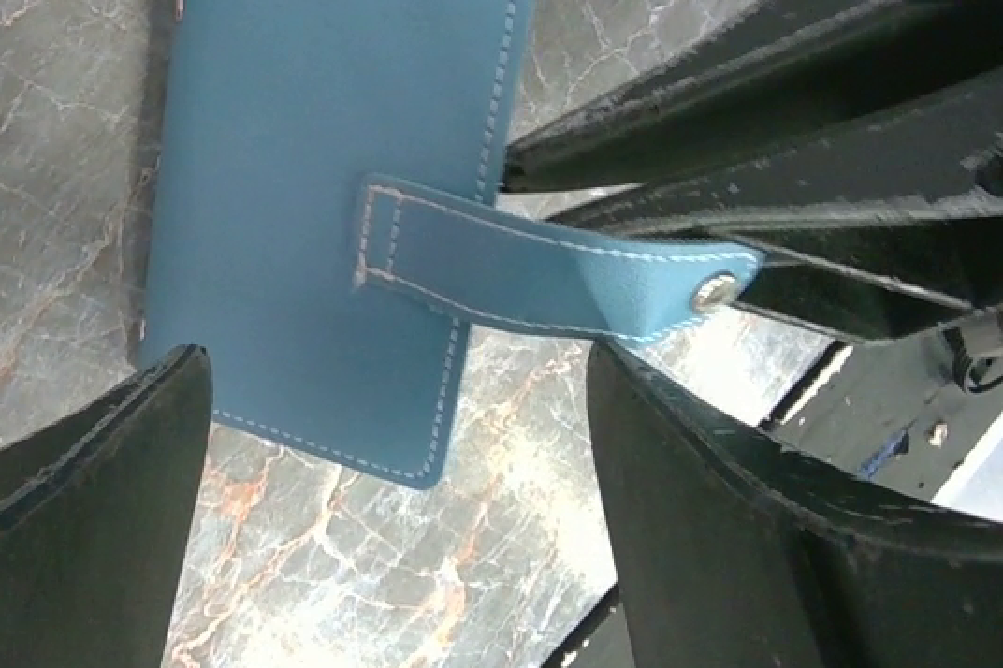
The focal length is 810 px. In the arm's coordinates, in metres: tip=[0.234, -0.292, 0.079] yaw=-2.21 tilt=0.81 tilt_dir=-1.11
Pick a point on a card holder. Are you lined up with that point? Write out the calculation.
Card holder: pixel (330, 124)
Going straight down, the gripper lands at: (367, 340)
Offset right in the image ≈ -0.004 m
Offset up in the image ≈ 0.042 m
Image right, in the arm's axes = (cos(yaw), sin(yaw)) = (cos(-2.21), sin(-2.21)) = (-0.597, -0.803)
Image up, in the arm's axes = (-sin(yaw), cos(yaw)) = (0.803, -0.597)
Move = offset right × image right + offset up × image up = -0.004 × (-0.597, -0.803) + 0.042 × (0.803, -0.597) = (0.036, -0.022) m
Target = tip + move = (0.234, -0.292) + (0.036, -0.022) = (0.270, -0.314) m
Distance to move = √(0.036² + (-0.022)²) = 0.042 m
Lined up (within 0.02 m)? 0.042 ≥ 0.02, so no
